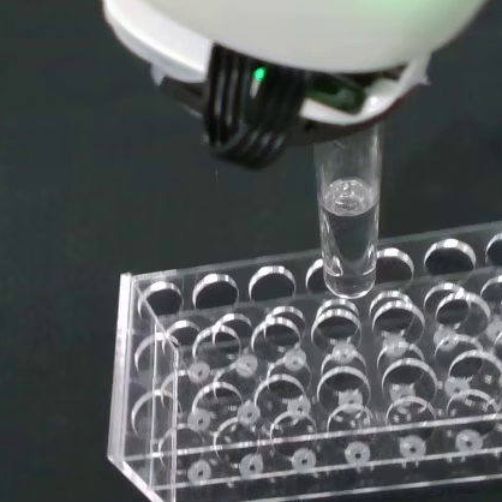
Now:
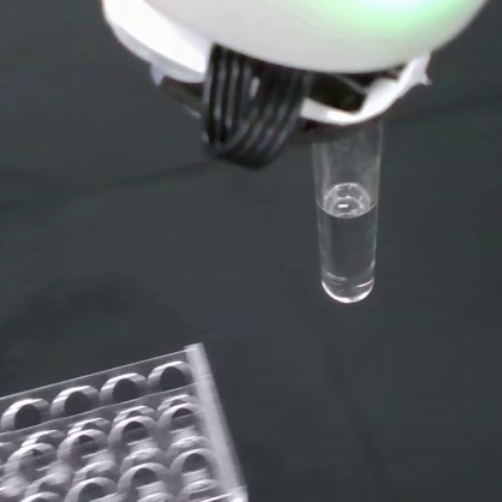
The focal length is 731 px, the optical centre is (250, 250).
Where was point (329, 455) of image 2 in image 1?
out of view
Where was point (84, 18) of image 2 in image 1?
out of view
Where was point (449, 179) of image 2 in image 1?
out of view
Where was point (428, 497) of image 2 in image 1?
out of view
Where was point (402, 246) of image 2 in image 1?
out of view
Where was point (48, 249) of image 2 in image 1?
[456, 81]
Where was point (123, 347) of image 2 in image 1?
out of view
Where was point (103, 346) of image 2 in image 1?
out of view
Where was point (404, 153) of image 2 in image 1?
out of view
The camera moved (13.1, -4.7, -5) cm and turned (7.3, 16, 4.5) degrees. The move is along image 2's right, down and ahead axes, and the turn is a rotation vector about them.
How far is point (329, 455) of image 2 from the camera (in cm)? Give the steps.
In image 1: out of view, so can't triangulate
Estimated depth ≈ 41.7 cm
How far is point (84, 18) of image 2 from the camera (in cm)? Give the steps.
In image 1: out of view, so can't triangulate
Estimated depth ≈ 70.6 cm
